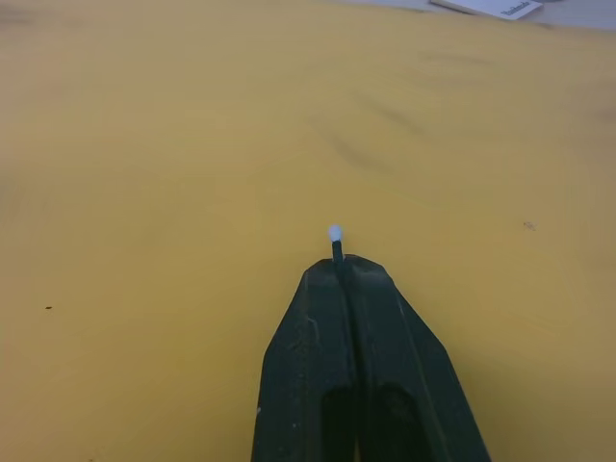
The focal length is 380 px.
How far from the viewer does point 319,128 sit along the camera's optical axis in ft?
0.53

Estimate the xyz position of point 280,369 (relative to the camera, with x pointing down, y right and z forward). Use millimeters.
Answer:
(23, -4, 62)

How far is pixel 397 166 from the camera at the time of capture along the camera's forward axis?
14.7cm

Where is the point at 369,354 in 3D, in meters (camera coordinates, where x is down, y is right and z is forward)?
(0.021, 0.011, 0.064)

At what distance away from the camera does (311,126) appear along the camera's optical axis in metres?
0.16

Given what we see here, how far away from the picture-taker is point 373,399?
6.1 cm

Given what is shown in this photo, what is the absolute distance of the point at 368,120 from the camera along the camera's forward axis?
0.17 meters

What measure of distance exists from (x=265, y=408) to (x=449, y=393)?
2.9 cm

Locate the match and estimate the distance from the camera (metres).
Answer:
(335, 241), 0.112 metres

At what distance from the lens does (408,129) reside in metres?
0.17

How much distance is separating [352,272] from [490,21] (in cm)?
27.1

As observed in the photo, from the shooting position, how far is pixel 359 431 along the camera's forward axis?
0.06 m

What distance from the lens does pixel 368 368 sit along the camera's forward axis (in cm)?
6.2
